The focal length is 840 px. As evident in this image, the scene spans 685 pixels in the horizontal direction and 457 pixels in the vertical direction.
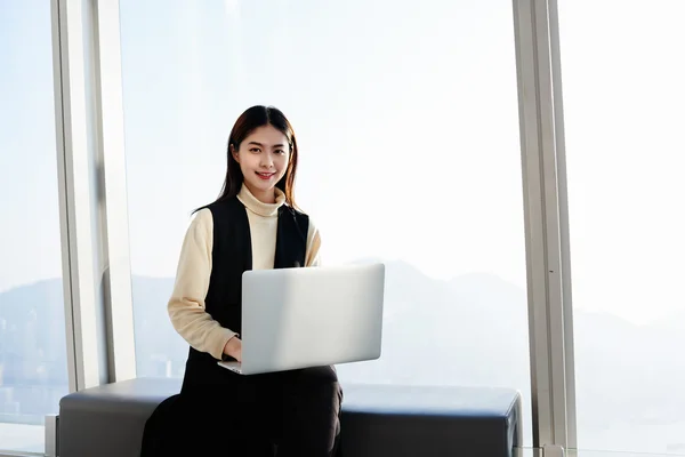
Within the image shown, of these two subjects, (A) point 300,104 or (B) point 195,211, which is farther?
(A) point 300,104

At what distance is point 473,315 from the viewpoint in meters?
2.55

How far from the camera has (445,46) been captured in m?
2.58

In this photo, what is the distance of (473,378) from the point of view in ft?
8.44

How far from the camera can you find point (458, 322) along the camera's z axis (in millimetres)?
2572

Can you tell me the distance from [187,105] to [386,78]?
729mm

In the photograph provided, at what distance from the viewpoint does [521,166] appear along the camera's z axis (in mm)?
2393

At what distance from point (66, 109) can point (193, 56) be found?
0.46 meters

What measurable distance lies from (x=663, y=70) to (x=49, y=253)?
6.96 feet

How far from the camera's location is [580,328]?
2.38 metres

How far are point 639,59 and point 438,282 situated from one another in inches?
34.0

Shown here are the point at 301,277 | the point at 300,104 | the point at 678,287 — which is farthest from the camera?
the point at 300,104

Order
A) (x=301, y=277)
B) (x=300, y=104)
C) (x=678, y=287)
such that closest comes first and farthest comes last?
(x=301, y=277), (x=678, y=287), (x=300, y=104)

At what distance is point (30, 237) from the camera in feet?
9.98

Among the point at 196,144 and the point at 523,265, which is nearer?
the point at 523,265

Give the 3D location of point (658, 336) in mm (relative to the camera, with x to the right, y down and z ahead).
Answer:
(864, 295, 2303)

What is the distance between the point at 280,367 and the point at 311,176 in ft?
3.22

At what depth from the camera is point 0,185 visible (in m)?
3.08

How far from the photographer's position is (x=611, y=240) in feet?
7.68

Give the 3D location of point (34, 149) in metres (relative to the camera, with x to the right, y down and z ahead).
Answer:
(-1.10, -0.28, 3.02)

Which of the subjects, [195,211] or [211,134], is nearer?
[195,211]

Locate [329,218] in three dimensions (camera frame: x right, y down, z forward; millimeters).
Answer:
(-43, -32, 2732)

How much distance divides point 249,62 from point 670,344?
1.59 m
